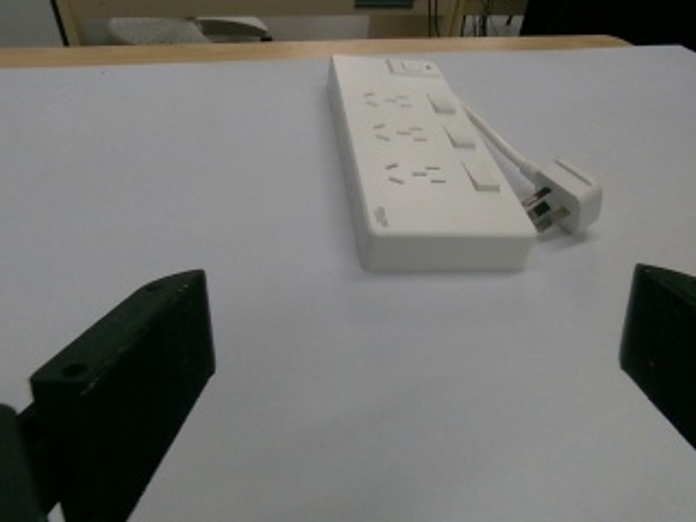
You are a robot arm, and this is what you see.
In this photo, of the point at column 416, row 368 and the point at column 627, row 220, the more distant one is the point at column 627, row 220.
The point at column 344, row 355 lies at roughly 19.6 cm from the camera.
The point at column 133, row 227 lies at roughly 24.1 cm from the camera.
Of the two, the point at column 607, row 175 and the point at column 507, row 336, the farther is the point at column 607, row 175.
